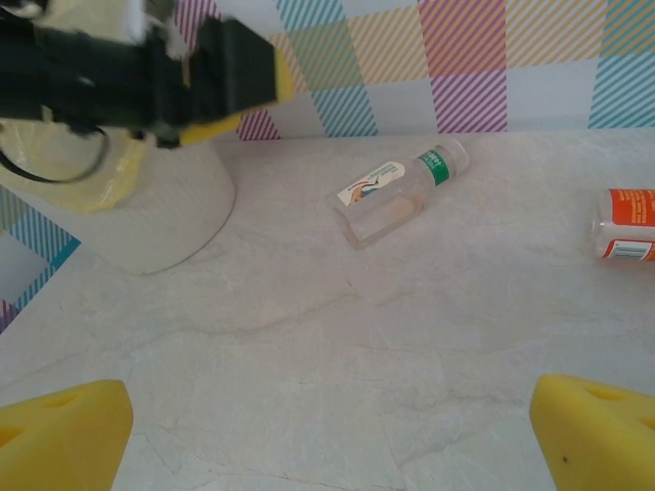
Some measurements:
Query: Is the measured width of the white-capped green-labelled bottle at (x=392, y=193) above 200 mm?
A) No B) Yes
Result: A)
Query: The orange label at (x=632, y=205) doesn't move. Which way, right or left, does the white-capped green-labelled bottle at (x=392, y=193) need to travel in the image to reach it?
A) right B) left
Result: A)
